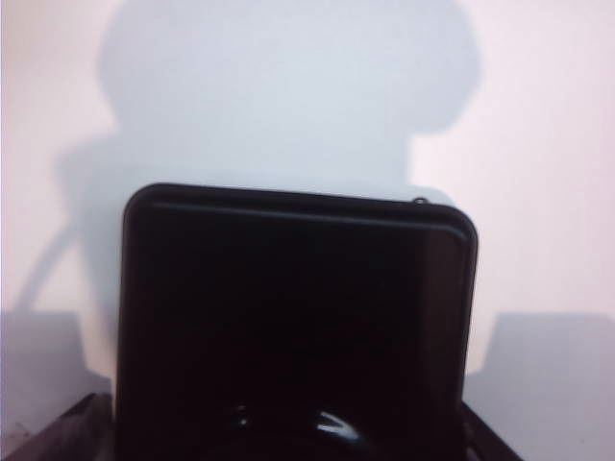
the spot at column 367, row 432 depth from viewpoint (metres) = 0.087
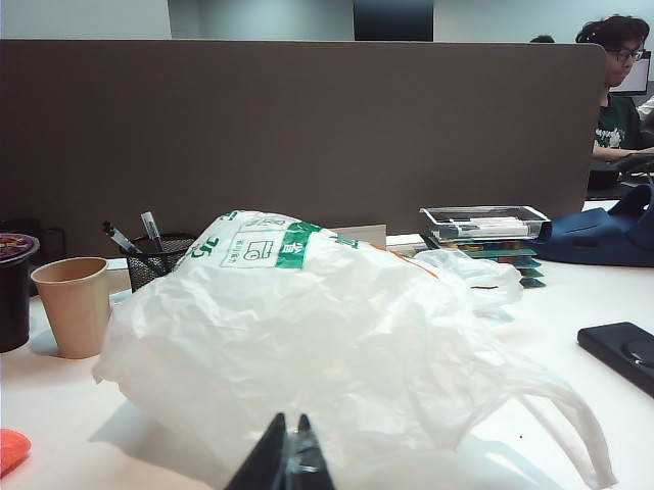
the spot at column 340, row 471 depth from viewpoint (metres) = 0.302
